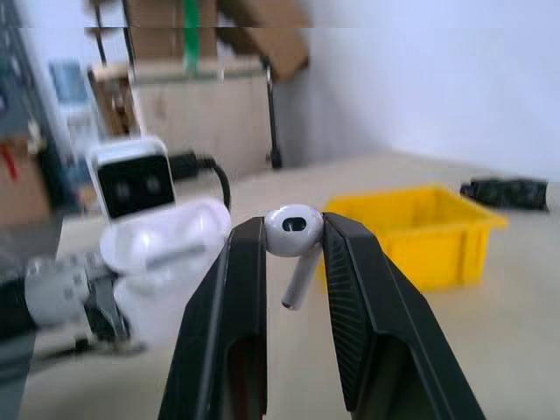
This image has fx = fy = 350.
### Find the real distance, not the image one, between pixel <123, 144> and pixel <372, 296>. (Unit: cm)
19.3 centimeters or so.

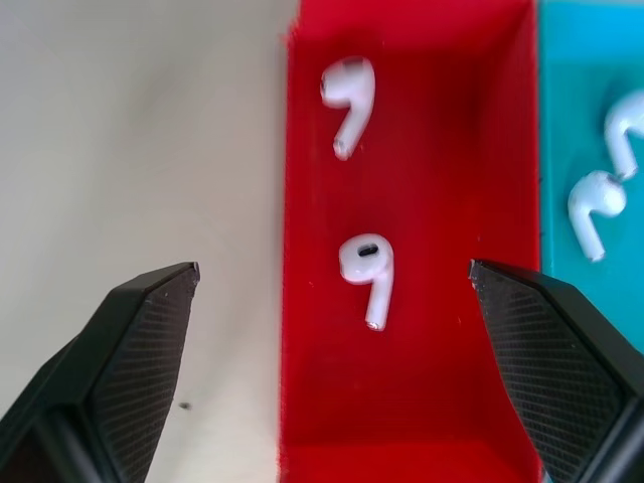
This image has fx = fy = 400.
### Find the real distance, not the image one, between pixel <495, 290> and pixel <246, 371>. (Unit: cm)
14.4 centimeters or so.

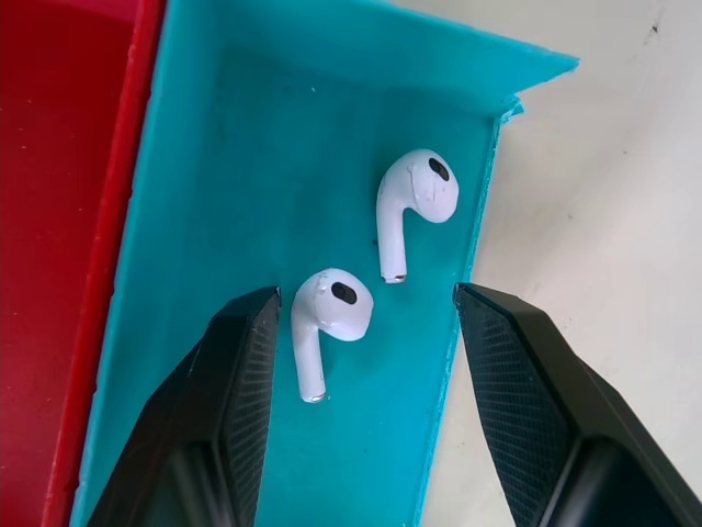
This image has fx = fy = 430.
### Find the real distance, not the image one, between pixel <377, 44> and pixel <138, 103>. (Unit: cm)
5.7 centimeters or so.

